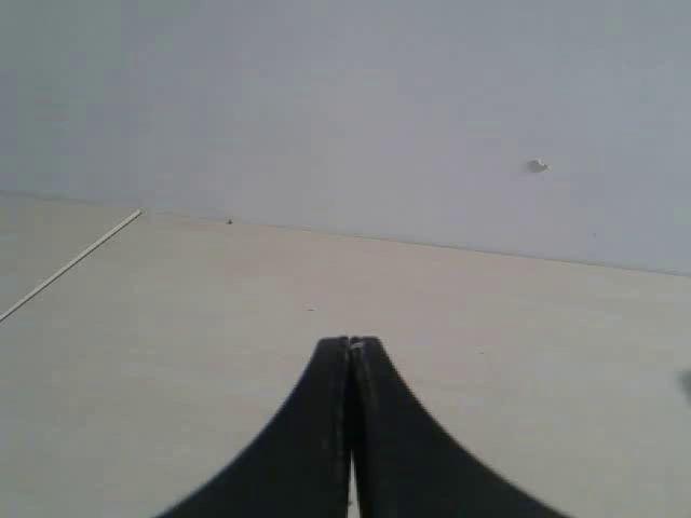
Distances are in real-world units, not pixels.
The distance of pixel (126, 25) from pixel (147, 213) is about 24.7cm.
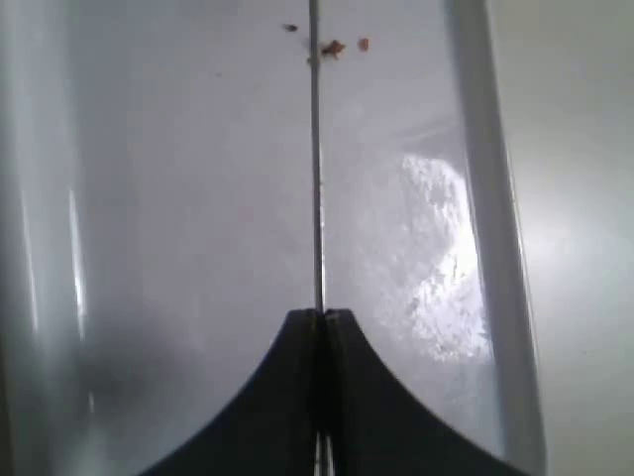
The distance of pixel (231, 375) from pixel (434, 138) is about 12.4cm.
